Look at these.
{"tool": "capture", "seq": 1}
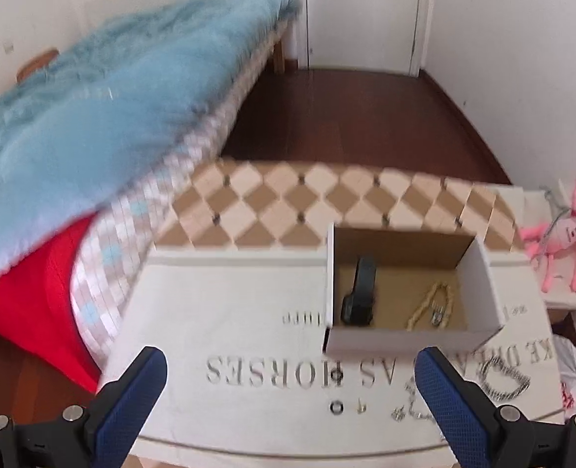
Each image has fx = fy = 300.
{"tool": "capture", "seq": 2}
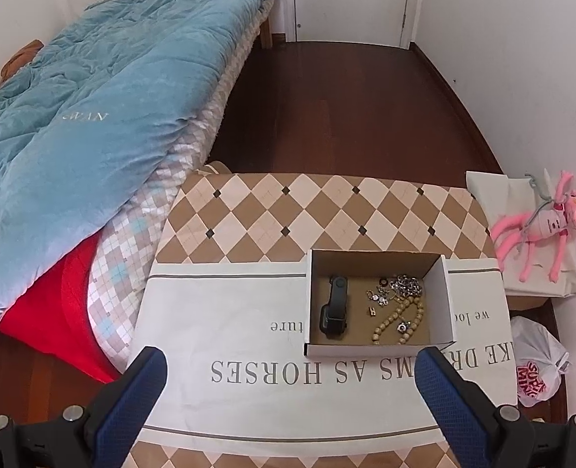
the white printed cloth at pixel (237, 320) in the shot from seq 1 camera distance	0.328 m
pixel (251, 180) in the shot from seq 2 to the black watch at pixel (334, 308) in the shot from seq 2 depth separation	0.186 m
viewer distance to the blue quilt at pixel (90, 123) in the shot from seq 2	0.406 m
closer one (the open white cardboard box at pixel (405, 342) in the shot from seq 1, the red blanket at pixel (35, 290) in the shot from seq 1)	the open white cardboard box
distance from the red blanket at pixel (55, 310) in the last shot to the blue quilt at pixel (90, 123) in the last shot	0.313 m
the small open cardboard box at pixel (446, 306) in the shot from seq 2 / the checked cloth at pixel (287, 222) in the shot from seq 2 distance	0.270 m
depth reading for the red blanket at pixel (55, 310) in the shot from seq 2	0.368 m
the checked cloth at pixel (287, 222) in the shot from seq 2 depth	0.483 m
